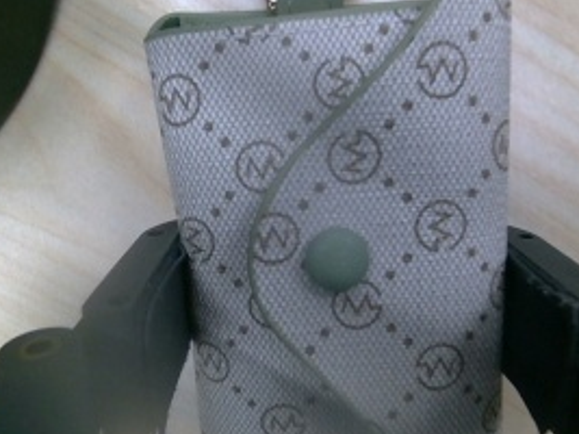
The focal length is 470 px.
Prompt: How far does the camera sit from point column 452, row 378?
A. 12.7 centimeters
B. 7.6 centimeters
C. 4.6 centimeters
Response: B

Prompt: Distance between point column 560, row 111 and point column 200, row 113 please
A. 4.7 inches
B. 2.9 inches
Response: B

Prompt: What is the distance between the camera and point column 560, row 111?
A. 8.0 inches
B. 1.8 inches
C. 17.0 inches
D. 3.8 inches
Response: D

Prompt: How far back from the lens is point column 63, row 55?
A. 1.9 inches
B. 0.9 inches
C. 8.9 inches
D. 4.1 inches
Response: D

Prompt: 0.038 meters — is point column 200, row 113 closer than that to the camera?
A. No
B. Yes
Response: A

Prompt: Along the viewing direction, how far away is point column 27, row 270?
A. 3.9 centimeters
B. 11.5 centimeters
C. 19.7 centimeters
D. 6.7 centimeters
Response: B

